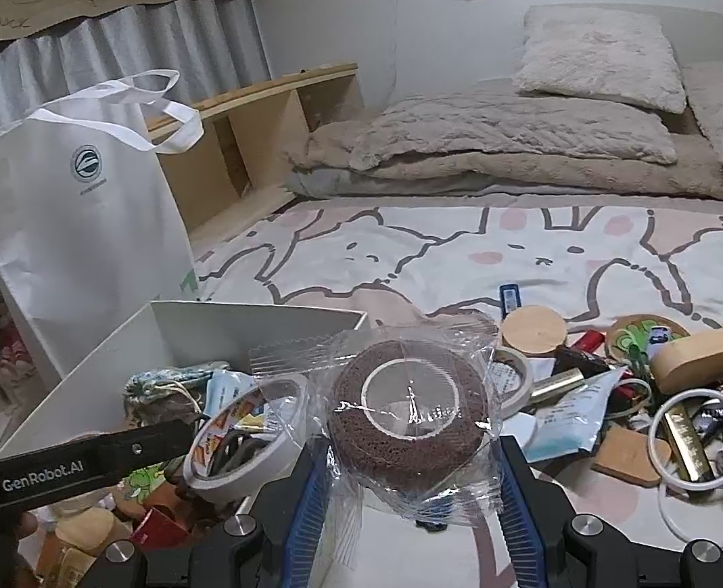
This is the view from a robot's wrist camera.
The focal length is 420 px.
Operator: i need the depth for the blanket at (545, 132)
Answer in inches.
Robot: 28.1
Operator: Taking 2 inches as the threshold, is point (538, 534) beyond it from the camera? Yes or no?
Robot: Yes.
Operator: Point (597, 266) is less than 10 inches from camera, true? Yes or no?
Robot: No.
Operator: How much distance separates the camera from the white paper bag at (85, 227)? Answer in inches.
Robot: 15.9
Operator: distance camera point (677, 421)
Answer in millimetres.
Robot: 233
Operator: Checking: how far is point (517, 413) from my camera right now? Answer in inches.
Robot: 12.1
